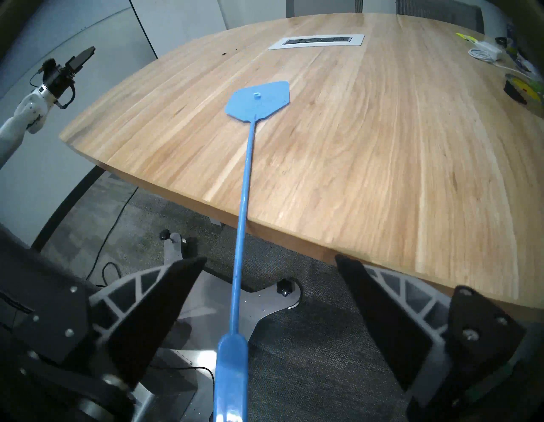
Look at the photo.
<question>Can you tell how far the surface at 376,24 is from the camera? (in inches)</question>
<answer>It's 22.5 inches away.</answer>
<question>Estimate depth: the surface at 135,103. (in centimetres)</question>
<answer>The surface at 135,103 sits about 51.2 centimetres away.</answer>
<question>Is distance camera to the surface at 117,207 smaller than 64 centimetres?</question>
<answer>no</answer>
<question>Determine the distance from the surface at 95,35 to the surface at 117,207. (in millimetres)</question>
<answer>It's about 1633 millimetres.</answer>
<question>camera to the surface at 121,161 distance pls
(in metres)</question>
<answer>Roughly 0.321 metres.</answer>
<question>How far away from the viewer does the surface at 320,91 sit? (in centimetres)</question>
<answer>The depth is 31.1 centimetres.</answer>
